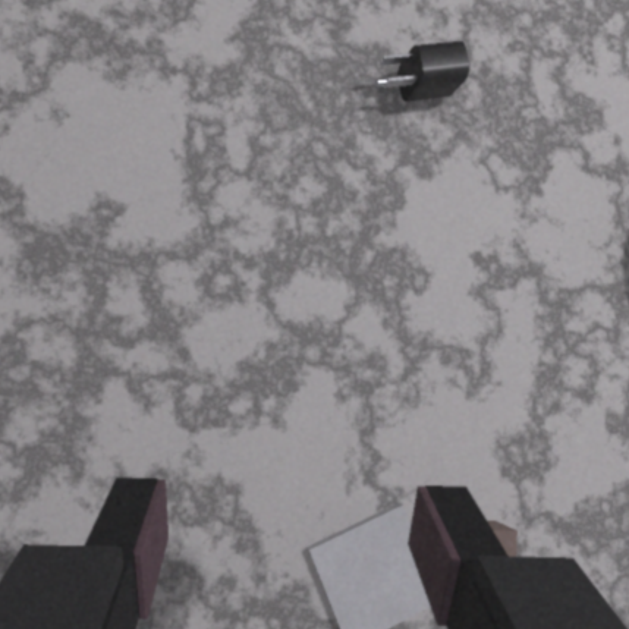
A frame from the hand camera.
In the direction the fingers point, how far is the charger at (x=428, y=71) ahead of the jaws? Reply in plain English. The gripper's remaining advance to be level with the charger at (x=428, y=71) is 18.2 centimetres.
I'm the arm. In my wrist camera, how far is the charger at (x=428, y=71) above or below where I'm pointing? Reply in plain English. To bring the jaws onto the charger at (x=428, y=71) vertically in the wrist view, the gripper should travel 14.4 centimetres up.
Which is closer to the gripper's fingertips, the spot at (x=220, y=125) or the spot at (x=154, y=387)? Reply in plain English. Between the spot at (x=220, y=125) and the spot at (x=154, y=387), my fingertips are closest to the spot at (x=154, y=387).
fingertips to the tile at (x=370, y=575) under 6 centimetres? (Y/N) N
